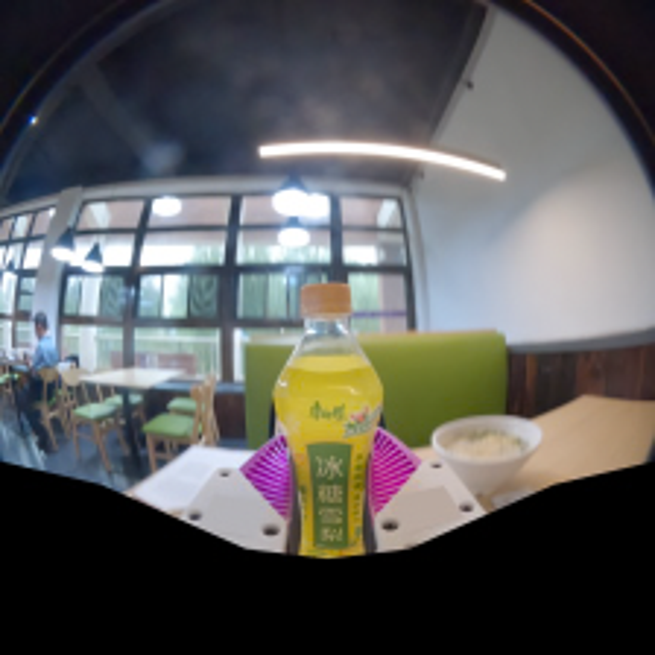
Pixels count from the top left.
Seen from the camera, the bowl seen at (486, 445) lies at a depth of 0.33 meters.
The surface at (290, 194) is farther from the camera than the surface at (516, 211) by 0.52 meters.
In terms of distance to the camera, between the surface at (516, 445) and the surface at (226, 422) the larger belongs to the surface at (226, 422).
